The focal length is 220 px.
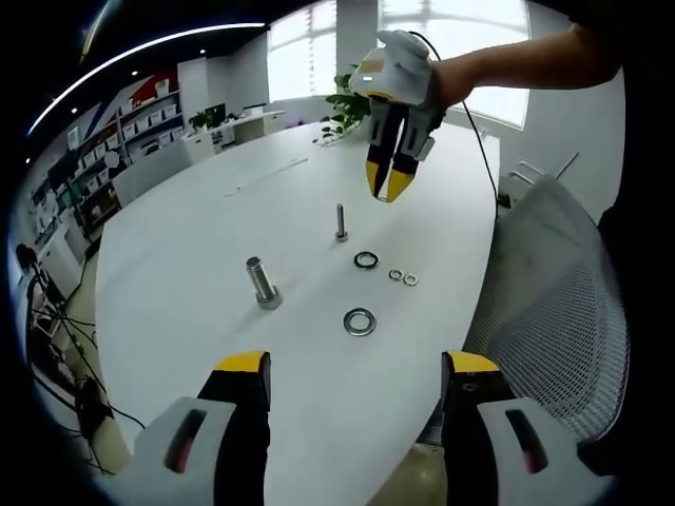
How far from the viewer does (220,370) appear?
0.08 m

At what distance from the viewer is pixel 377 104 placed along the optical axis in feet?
0.73

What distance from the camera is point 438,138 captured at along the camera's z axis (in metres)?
1.00

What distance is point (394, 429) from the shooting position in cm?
15.5

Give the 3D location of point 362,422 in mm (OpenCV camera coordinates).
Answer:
(13, 148, 162)

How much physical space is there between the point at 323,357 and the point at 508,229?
39.6 centimetres

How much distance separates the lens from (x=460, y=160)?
0.73 meters

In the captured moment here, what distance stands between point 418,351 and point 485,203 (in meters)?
0.44

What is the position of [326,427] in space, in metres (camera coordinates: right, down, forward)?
(-0.020, 0.152, 0.158)

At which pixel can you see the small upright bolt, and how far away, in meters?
(340,221), 0.331 meters

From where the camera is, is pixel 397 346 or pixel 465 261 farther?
pixel 465 261

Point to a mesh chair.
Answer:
(548, 265)

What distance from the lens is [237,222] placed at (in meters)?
0.40

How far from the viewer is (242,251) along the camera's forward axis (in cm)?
33.7

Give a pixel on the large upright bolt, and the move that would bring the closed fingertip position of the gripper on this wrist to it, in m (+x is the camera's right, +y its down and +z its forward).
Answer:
(262,283), offset (-0.099, -0.031, 0.118)

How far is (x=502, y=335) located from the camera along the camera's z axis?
200mm

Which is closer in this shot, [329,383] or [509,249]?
[329,383]

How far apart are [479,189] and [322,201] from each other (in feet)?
1.44

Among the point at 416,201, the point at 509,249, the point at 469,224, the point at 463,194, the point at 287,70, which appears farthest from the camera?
the point at 287,70

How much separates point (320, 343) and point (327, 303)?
54 millimetres
